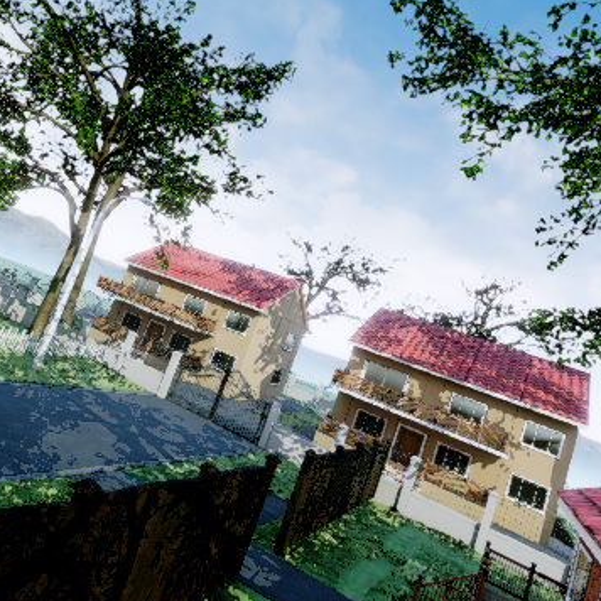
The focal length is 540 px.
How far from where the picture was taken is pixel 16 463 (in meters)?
13.2

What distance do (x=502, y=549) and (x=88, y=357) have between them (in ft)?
74.1

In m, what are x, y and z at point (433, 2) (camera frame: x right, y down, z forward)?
(7.31, -16.66, 29.40)

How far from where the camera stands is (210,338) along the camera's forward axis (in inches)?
1593

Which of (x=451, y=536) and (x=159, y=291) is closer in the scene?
(x=451, y=536)

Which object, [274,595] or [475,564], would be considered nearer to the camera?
[274,595]

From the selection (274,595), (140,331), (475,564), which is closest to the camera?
(274,595)

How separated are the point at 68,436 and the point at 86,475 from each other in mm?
2838

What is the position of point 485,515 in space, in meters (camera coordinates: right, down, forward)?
(7.14, 8.35, 23.74)

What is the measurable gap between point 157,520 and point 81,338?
25966 mm

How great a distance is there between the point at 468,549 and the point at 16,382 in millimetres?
18651

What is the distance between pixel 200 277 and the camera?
138 feet

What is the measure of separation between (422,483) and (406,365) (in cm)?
693

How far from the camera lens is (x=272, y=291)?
137ft

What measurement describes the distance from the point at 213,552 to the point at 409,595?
6.94 m

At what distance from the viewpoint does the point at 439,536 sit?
23.2m

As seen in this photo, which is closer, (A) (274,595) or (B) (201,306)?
(A) (274,595)

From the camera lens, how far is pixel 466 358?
36592 mm

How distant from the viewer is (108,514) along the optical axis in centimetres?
695

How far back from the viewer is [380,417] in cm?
3572

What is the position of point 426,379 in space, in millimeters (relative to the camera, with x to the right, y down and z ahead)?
(7508, 4598, 35309)

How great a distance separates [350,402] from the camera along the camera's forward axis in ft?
120

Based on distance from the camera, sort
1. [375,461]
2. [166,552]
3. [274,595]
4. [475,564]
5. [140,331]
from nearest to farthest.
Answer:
[166,552], [274,595], [475,564], [375,461], [140,331]
